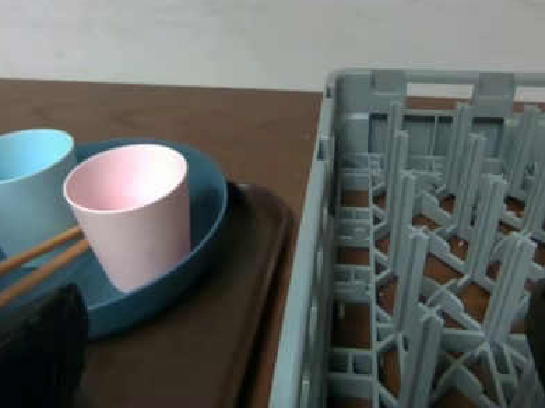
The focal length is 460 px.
To grasp the pinkish-white cup located at column 127, row 185, what opening width is needed?
(A) 66 millimeters
(B) 232 millimeters
(C) 124 millimeters
A
